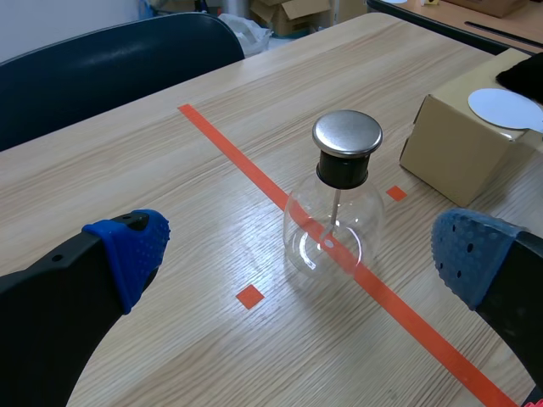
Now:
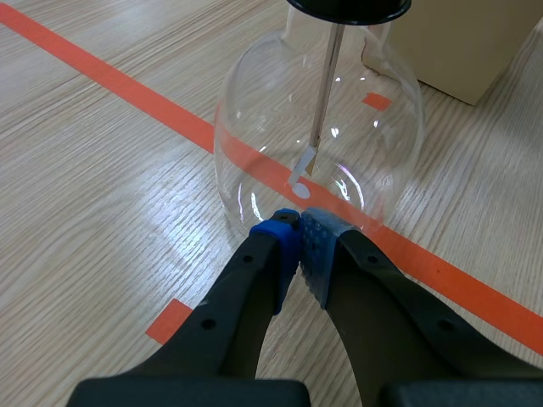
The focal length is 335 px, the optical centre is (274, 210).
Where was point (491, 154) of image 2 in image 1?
hidden
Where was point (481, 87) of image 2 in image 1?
[466, 198]
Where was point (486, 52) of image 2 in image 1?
[467, 178]
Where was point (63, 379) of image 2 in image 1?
[198, 306]
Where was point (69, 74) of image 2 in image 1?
[218, 153]
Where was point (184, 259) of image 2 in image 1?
[259, 266]
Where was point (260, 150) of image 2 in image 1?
[311, 216]
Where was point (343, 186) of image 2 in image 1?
[354, 245]
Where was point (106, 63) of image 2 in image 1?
[237, 148]
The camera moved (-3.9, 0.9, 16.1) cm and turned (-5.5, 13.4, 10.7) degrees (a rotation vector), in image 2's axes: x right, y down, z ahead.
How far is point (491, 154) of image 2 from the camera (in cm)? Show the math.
Match in image 1: hidden, so can't triangulate
Depth ≈ 23.3 cm
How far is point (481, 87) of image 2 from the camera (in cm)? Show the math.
Match in image 1: (466, 198)
Lens distortion: small
With the camera's turn undone = (466, 198) rotated by (5.5, -13.4, -10.7) degrees = (367, 143)
Shift in x = 367 - 481 = -114 px
Pixels from centre = 367 - 274 = 93 px
Depth = (focal length × move right - pixels from centre × move ahead) / shift = (335 × (-3.9) - 93 × 16.1) / (-114) = (-1306.5 - 1497.3) / (-114) = -2803.8 / (-114) = 24.6 cm
